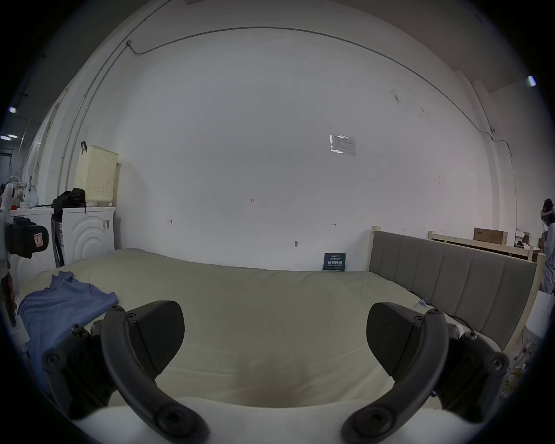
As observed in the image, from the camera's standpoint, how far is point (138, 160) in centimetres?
104.4

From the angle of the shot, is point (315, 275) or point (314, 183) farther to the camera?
point (314, 183)

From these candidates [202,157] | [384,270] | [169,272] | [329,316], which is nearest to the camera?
[329,316]

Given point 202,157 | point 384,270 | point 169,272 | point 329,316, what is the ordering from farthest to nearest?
point 202,157 > point 384,270 > point 169,272 > point 329,316

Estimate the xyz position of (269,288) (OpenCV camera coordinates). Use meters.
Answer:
(-0.039, 0.331, 0.783)

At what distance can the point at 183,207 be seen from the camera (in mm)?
1095

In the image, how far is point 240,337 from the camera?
0.406m

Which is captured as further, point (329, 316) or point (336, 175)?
point (336, 175)

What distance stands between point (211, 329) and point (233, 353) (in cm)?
12.3

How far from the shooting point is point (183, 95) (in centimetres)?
102.8

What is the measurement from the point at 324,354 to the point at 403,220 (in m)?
1.379

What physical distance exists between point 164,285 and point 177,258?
539 mm

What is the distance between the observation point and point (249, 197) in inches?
44.09

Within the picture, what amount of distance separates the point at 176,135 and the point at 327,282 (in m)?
1.547

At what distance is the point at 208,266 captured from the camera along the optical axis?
3.337 ft

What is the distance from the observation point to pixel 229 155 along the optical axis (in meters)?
1.094

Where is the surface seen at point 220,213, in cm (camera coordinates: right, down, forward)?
(-40.3, -6.5, 111.3)

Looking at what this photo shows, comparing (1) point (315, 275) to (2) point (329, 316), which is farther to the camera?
(1) point (315, 275)

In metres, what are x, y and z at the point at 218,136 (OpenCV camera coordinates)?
(-0.449, -0.652, 1.079)

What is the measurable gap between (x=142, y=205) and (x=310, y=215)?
138.0cm

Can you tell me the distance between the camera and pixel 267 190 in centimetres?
112.5

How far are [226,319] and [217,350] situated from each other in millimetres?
151

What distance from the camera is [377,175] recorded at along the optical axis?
1.168 m
